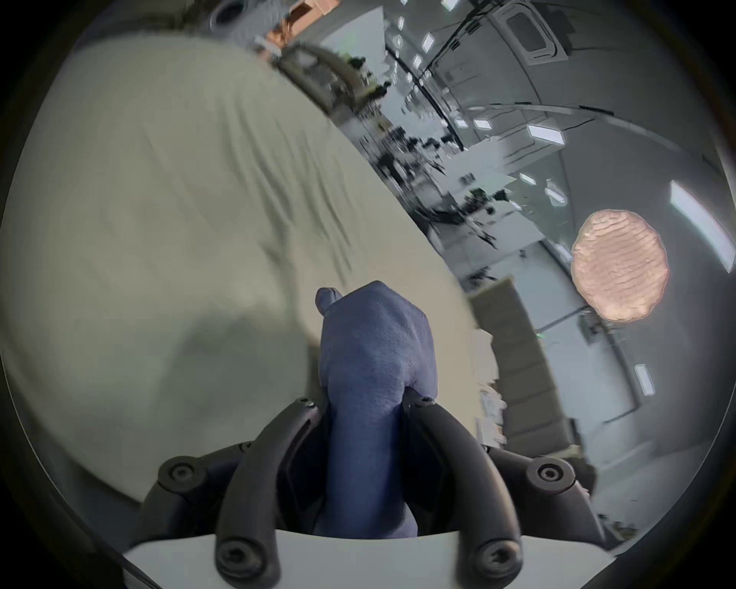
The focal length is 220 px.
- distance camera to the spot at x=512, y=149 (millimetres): 4337
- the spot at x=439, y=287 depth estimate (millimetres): 872
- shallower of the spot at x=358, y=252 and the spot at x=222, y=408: spot at x=222, y=408
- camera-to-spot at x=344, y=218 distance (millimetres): 440
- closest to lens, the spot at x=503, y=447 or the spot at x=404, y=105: spot at x=503, y=447
